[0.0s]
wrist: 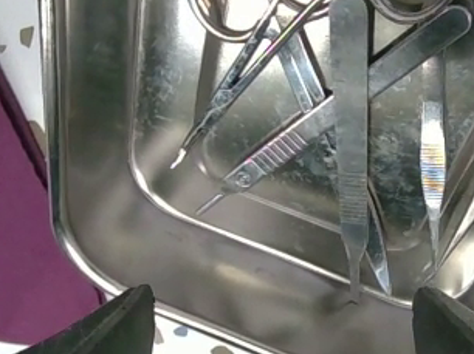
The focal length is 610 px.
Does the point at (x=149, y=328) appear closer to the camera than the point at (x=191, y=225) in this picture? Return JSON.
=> {"result": true}
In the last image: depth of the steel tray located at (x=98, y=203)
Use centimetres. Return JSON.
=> {"result_cm": 23.5}
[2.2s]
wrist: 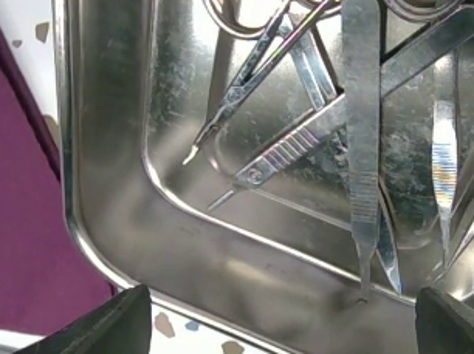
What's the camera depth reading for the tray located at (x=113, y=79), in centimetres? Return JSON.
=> {"result_cm": 21.6}
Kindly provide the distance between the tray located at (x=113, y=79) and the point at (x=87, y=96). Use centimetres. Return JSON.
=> {"result_cm": 2.4}
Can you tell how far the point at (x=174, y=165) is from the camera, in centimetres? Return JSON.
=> {"result_cm": 24.8}
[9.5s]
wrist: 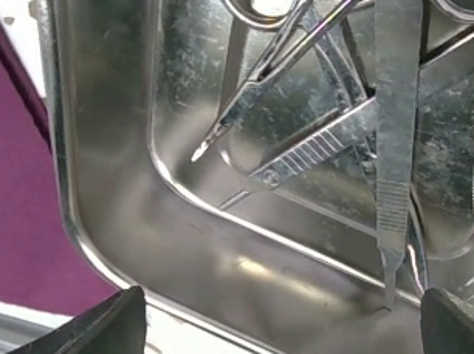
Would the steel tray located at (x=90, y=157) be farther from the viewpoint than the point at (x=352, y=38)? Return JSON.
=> {"result": true}
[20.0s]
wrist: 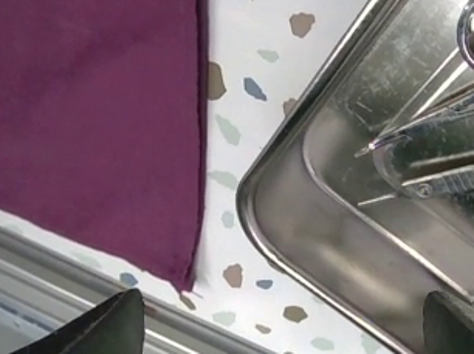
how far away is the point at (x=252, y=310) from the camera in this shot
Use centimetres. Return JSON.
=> {"result_cm": 34.5}
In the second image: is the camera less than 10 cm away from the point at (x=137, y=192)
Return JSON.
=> {"result": false}
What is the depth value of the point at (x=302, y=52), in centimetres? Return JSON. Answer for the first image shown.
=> {"result_cm": 19.0}
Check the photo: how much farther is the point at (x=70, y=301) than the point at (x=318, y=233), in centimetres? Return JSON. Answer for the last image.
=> {"result_cm": 18.5}
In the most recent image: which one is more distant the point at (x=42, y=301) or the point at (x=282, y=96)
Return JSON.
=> {"result": "point at (x=42, y=301)"}
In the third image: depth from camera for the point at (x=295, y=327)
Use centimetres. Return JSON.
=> {"result_cm": 21.9}
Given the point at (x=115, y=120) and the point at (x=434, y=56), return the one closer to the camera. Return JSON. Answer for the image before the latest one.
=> {"result": "point at (x=434, y=56)"}
